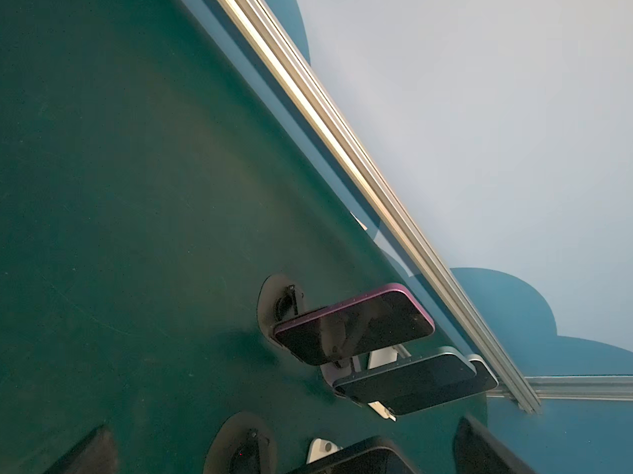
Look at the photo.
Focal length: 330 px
Is the phone at (378, 319) left or right of the gripper, and by how much?
Answer: right by 9 cm
How much approach distance remains between the fingertips and the phone at (378, 319)?
Answer: 18 cm
